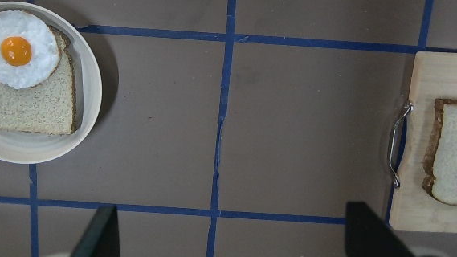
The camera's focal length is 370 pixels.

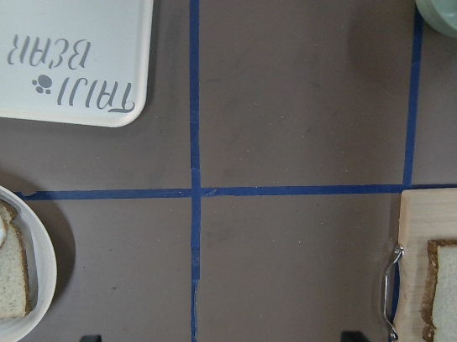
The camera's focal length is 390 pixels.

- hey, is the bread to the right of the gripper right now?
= Yes.
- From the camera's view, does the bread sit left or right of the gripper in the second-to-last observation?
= right
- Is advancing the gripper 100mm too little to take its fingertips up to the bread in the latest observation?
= Yes.
